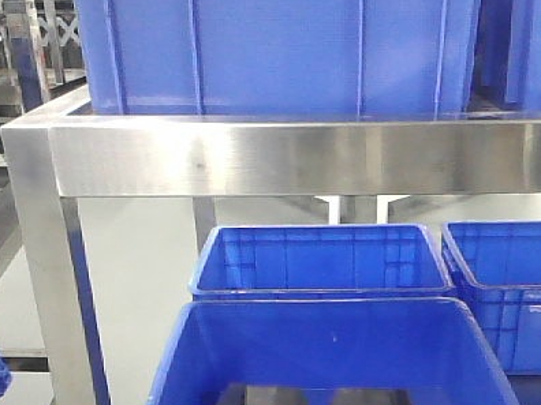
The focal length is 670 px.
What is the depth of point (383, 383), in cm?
107.9
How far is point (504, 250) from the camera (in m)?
1.357
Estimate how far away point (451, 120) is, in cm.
54.2
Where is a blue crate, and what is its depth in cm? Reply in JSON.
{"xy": [380, 259], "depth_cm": 137.1}
